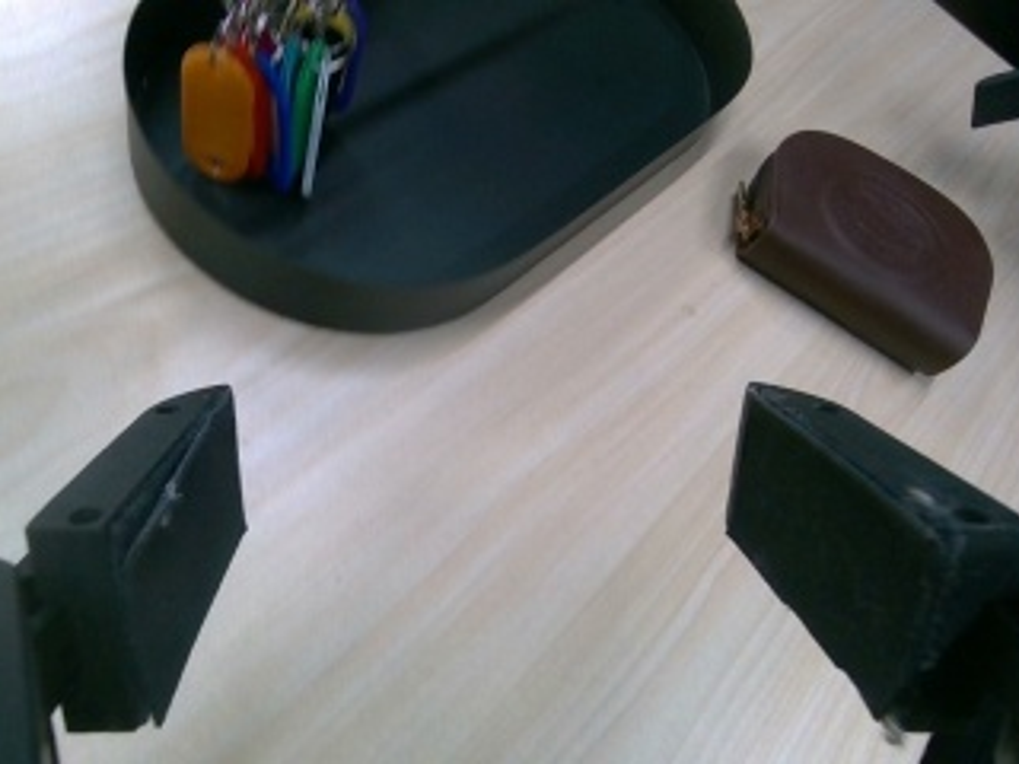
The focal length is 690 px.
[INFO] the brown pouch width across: 0.106 m
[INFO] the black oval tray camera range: 0.296 m
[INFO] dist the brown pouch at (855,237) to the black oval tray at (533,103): 0.144 m
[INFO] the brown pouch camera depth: 0.281 m
